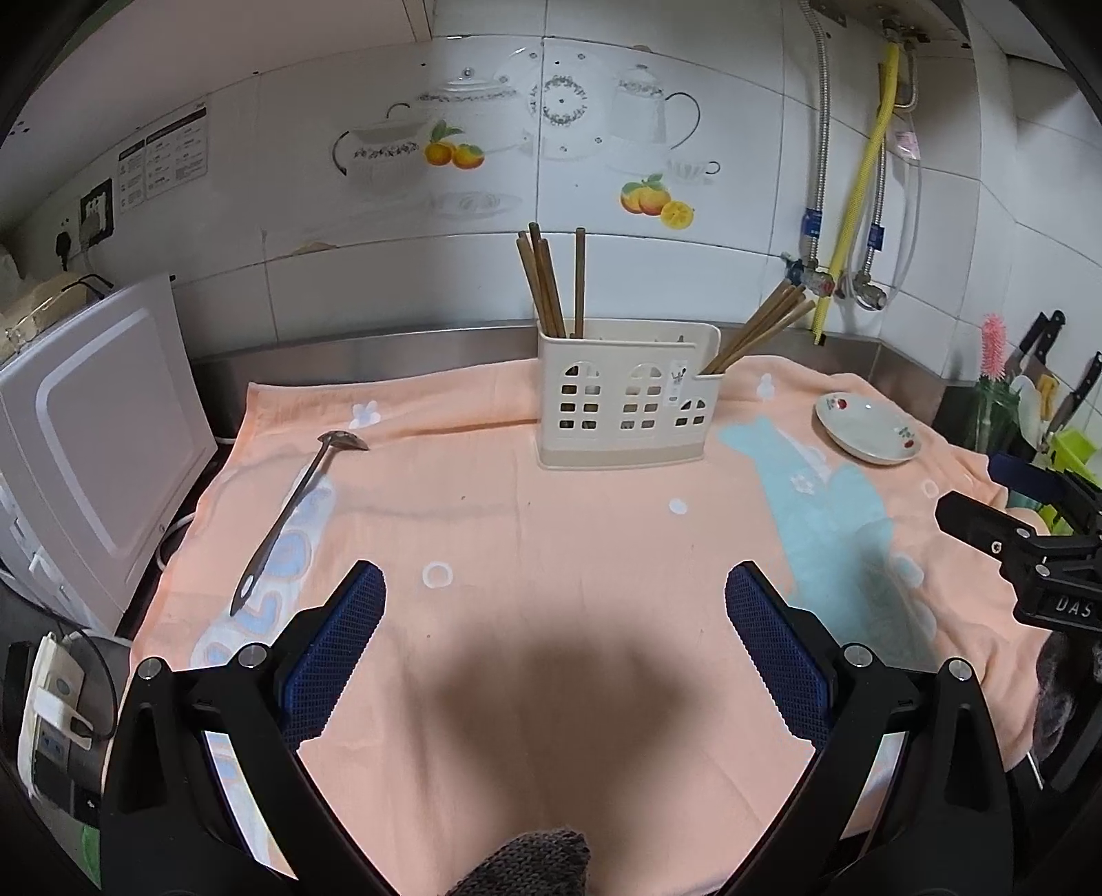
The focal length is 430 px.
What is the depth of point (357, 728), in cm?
20.3
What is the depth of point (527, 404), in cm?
50.1
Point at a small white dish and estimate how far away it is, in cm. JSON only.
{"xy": [866, 427], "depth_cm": 53.2}
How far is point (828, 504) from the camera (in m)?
0.403
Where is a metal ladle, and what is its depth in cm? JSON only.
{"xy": [338, 440], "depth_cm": 41.4}
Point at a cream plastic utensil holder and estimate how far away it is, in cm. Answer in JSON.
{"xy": [625, 396], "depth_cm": 40.4}
